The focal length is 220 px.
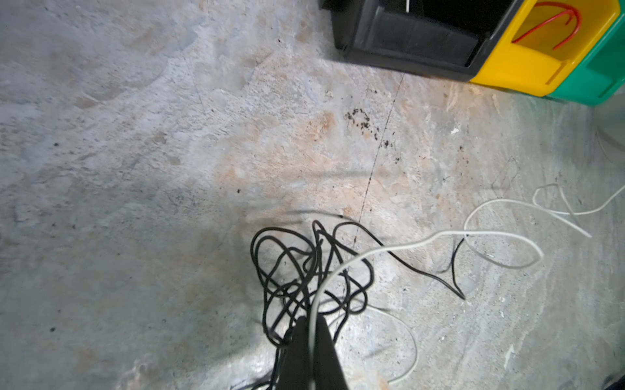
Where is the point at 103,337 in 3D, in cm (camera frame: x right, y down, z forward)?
(-9.6, 6.0, 10.2)

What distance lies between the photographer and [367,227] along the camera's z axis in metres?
0.16

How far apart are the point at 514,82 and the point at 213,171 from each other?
0.864 ft

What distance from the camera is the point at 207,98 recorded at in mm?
129

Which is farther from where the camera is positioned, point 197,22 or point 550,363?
point 550,363

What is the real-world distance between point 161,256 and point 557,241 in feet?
1.30

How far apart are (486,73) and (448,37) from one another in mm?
55

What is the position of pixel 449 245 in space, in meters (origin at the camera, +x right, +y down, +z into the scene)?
(0.123, 0.037, 0.191)

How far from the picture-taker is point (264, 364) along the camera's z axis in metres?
0.13

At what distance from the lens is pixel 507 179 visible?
23.2cm

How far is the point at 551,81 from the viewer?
21.0cm

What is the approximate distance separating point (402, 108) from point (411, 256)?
11.6 cm

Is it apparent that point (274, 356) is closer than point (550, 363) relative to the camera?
Yes

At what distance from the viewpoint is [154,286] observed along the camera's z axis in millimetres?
111

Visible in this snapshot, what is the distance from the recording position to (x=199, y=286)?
118 millimetres

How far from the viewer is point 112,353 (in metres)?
0.10

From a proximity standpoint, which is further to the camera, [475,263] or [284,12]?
[475,263]

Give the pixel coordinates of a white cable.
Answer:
(439, 233)
